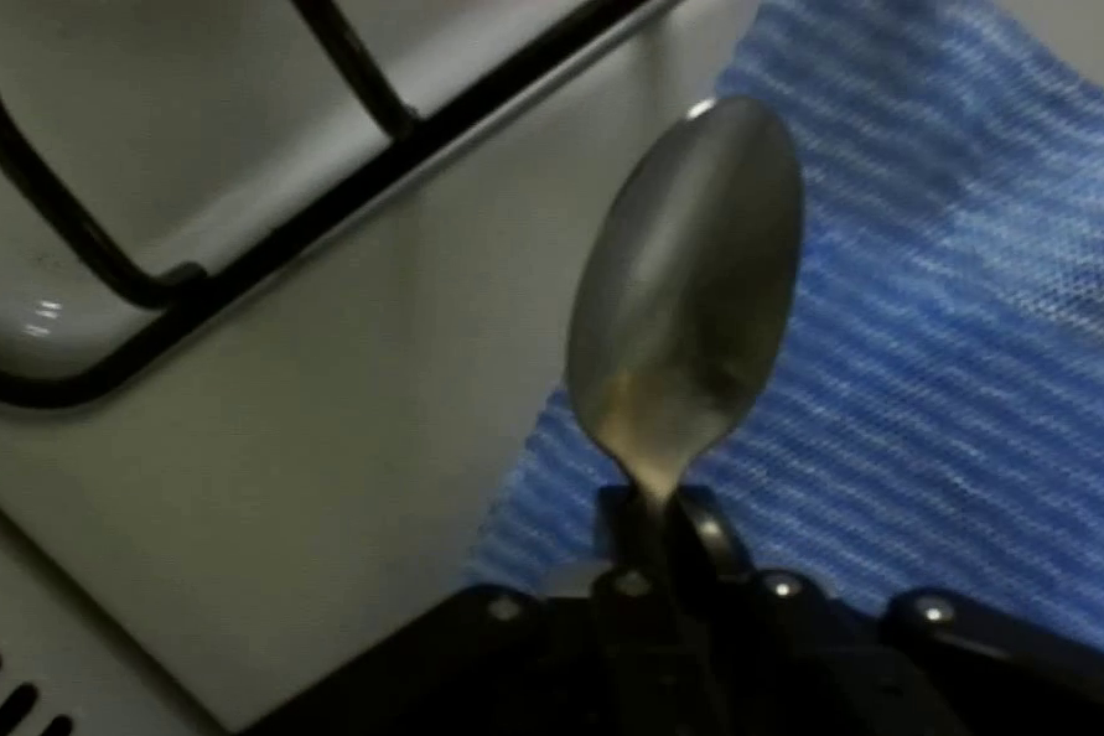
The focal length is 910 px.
- Using depth, how far is the blue striped cloth at (999, 447) from the metal spoon at (684, 289)?
- approx. 8.4 cm
- What's the metal spoon at (684, 289)'s width?
- approx. 3.7 cm
- Report the depth value at the metal spoon at (684, 289).
- approx. 15.9 cm
- Figure out the length of the metal spoon at (684, 289).
- approx. 6.8 cm
- distance from camera to the blue striped cloth at (999, 447)?
- approx. 19.1 cm
